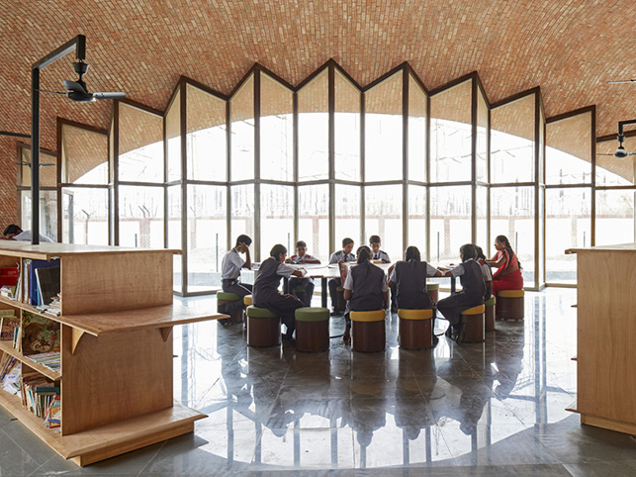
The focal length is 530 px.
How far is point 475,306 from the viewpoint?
6.19 meters

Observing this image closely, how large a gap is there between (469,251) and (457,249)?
510 cm

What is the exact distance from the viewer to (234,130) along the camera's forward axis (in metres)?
11.3

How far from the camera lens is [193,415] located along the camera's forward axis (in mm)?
3790

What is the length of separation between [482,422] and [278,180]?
26.9 feet

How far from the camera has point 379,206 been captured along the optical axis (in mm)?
11321

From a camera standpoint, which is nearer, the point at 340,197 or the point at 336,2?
the point at 336,2

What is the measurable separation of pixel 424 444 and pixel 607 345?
1369 mm

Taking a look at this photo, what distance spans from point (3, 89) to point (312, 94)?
19.6 ft

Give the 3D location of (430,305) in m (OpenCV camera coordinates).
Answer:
(1.34, 0.78, 6.14)

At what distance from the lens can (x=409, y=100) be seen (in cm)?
1120

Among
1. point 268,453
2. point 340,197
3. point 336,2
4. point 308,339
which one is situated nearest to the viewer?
point 268,453

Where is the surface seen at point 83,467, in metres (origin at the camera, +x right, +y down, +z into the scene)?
(-1.33, 1.32, 3.30)

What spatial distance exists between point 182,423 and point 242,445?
0.46m

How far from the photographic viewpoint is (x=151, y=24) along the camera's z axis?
9810 mm

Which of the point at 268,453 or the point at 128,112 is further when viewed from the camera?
the point at 128,112

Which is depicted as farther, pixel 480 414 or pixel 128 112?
pixel 128 112

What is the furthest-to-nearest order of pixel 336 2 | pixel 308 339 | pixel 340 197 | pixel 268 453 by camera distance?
pixel 340 197 > pixel 336 2 > pixel 308 339 > pixel 268 453

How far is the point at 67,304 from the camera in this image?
11.7 feet

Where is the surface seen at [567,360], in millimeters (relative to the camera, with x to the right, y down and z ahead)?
(2606, 1276, 5274)

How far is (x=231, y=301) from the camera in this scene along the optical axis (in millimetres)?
7782

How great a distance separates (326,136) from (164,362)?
8.06 meters

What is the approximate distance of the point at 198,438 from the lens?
11.9 ft
